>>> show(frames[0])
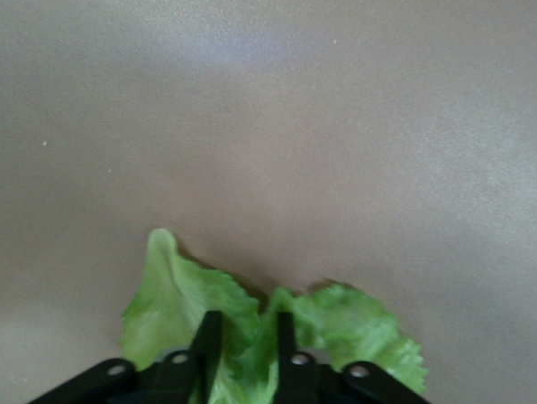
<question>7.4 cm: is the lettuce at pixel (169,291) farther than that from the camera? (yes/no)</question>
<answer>yes</answer>
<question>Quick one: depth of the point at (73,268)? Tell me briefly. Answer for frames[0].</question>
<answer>Roughly 16.3 cm from the viewpoint.</answer>
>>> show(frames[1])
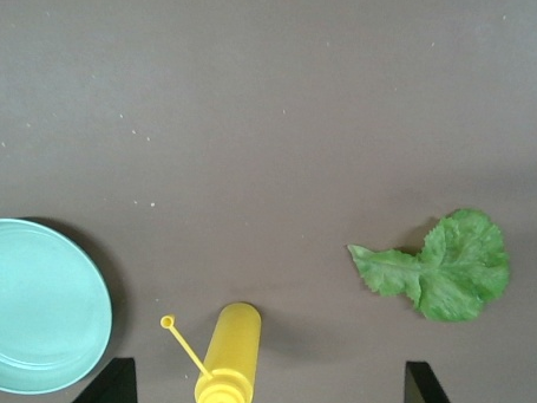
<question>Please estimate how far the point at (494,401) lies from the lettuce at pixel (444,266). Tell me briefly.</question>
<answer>About 18.0 cm apart.</answer>
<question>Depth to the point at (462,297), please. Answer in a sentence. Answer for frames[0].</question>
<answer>I'd say 15.3 cm.</answer>
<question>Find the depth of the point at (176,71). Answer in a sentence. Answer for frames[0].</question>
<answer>That's 14.0 cm.</answer>
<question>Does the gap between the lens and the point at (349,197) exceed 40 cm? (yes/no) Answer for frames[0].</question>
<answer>no</answer>
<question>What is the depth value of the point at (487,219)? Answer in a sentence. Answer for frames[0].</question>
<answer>The camera is 14.5 cm from the point at (487,219).</answer>
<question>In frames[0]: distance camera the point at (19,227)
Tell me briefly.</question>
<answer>Looks like 16.0 cm.</answer>
